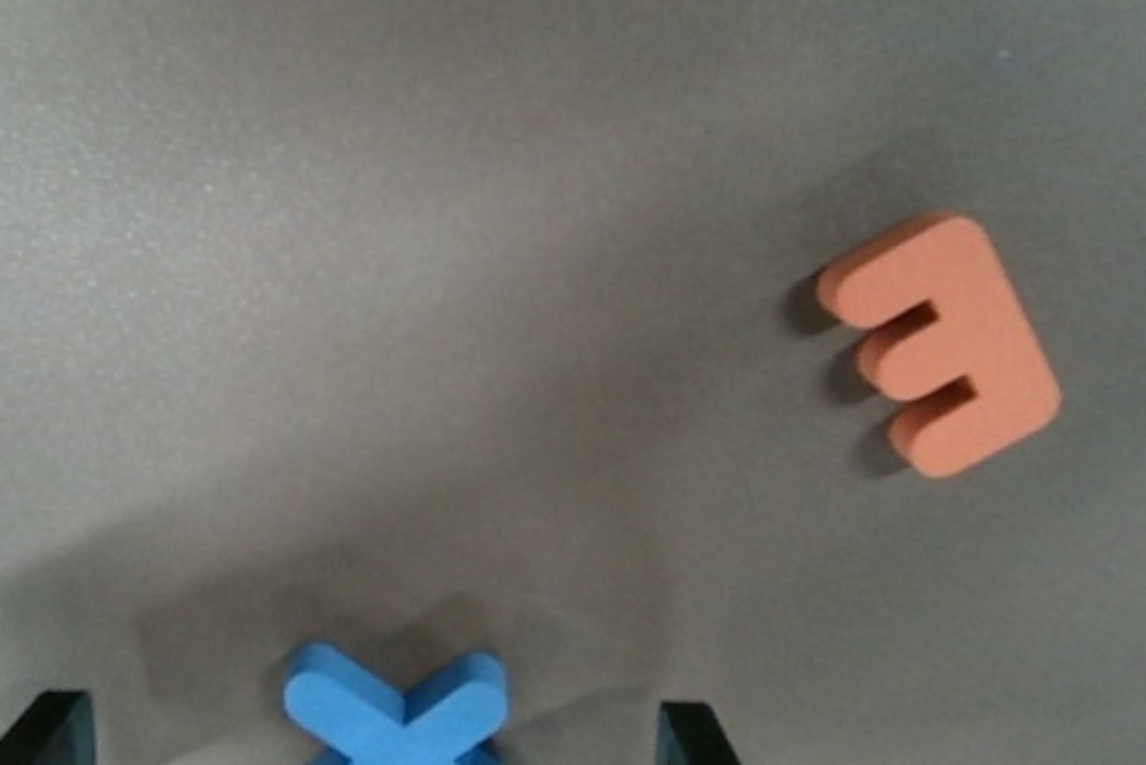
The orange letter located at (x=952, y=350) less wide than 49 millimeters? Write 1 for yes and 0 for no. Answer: 1
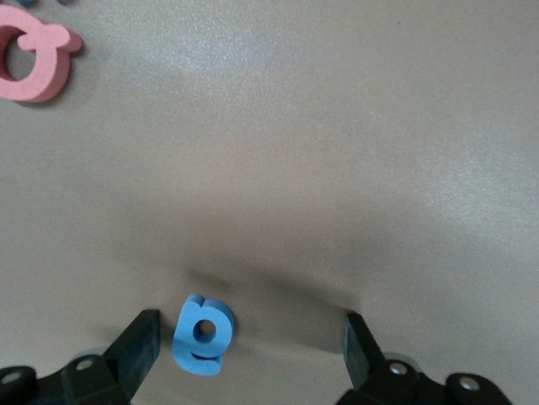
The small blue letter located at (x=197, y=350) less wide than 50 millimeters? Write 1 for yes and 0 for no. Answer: 1
